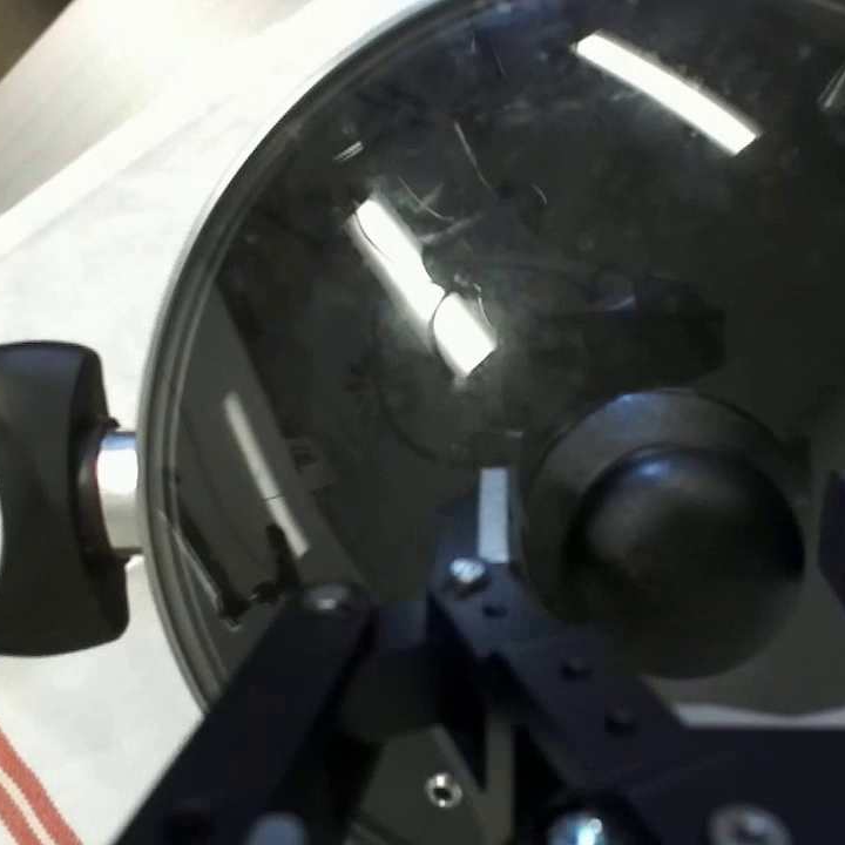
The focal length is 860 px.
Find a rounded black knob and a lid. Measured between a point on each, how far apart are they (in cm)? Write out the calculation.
Rounded black knob: pixel (684, 538), depth ≈ 15.9 cm
Lid: pixel (617, 227), depth ≈ 17.8 cm
Offset in the image plane ≈ 6.3 cm
Depth offset = 17.8 − 15.9 = 1.9 cm
Total distance = √(offset in the image plane² + depth offset²) = √(6.3² + 1.9²) = 6.6 cm
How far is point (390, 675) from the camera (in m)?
0.11
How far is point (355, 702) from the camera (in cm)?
10.6
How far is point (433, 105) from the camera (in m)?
0.18
